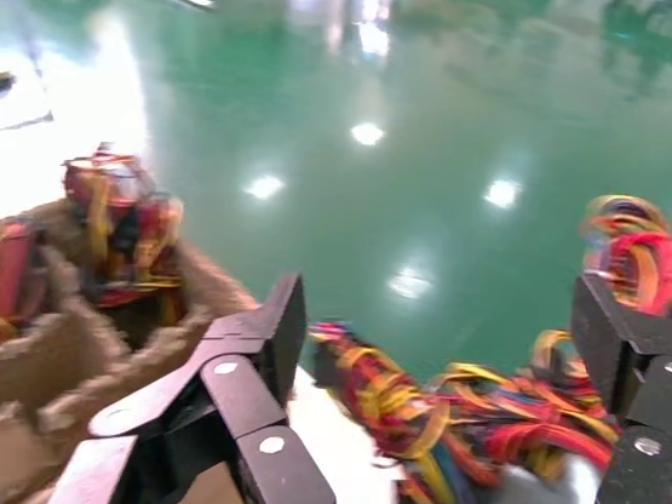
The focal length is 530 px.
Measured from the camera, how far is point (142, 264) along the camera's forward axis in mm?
465

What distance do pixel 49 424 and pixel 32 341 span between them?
0.088m

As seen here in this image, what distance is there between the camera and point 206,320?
1.497 feet

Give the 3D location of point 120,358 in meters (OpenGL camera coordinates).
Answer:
(-0.160, -0.080, -0.418)

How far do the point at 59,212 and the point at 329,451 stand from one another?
1.216 feet

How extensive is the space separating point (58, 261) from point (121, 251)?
2.03 inches

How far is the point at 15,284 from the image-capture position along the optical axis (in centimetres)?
46.6

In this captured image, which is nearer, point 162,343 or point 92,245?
point 162,343

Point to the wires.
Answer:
(470, 421)

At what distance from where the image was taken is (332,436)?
0.620m

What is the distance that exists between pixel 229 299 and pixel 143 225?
0.102 meters

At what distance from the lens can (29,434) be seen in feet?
1.299

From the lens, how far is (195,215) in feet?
6.507

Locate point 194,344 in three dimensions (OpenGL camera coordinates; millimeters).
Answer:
(-115, -77, -454)

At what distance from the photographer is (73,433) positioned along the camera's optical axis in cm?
39.8

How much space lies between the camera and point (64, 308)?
1.500 feet
